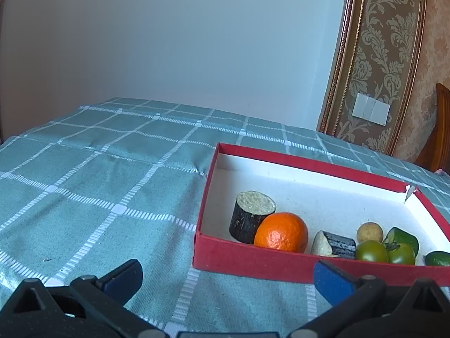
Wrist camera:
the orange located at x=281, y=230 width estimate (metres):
0.037
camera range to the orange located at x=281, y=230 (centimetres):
17.5
